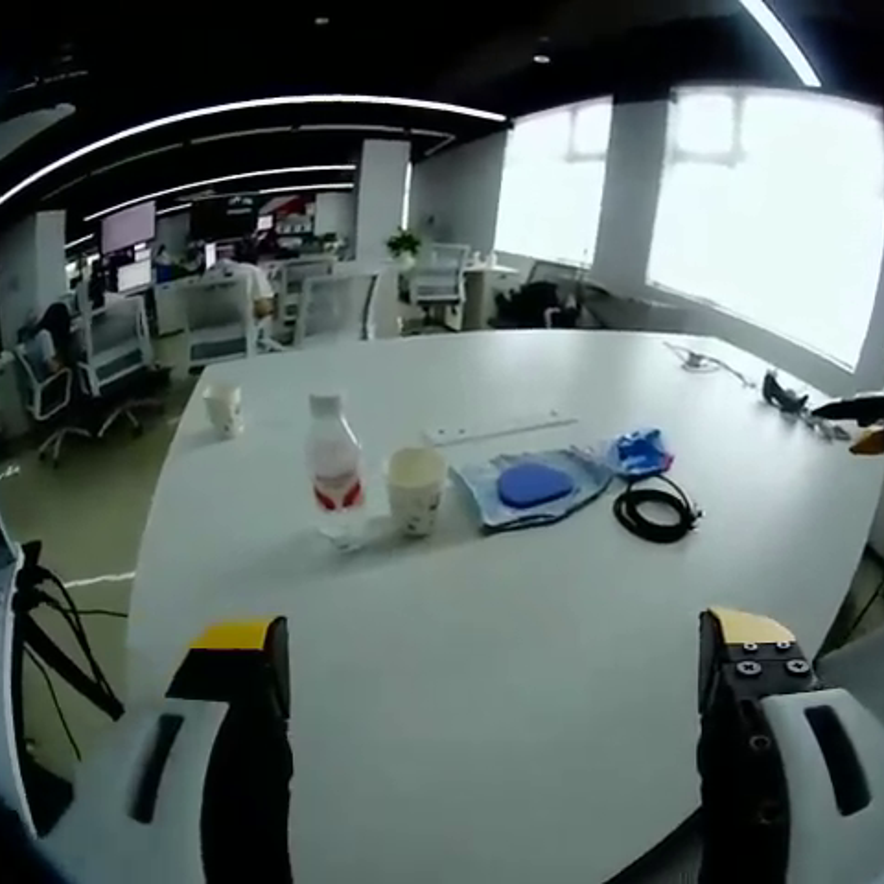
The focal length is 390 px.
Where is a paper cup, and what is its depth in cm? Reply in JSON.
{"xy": [417, 470], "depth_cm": 43.0}
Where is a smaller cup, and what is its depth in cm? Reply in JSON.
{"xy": [225, 409], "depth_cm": 53.8}
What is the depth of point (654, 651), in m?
0.315
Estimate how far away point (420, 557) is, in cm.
40.4
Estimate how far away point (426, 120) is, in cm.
371.0
